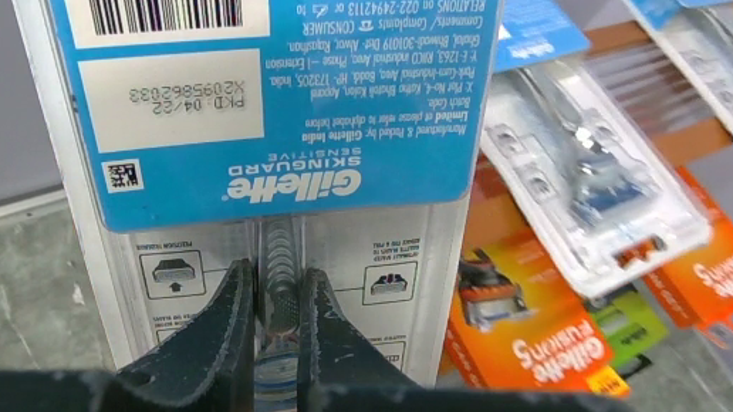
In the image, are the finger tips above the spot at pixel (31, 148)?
no
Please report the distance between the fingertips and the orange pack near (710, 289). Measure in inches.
about 16.2 inches
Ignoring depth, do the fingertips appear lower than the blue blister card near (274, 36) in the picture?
yes
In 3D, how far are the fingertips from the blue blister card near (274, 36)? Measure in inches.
about 2.7 inches
